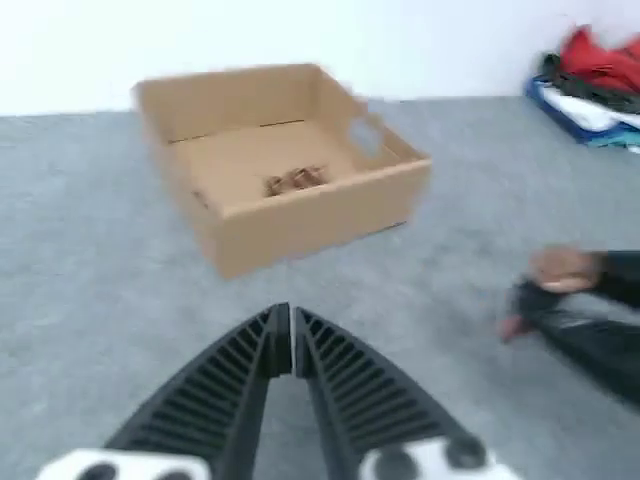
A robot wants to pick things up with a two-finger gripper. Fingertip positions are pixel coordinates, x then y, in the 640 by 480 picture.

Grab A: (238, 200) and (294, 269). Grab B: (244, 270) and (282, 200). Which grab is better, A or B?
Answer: B

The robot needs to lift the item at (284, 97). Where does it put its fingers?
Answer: [[162, 233], [211, 185]]

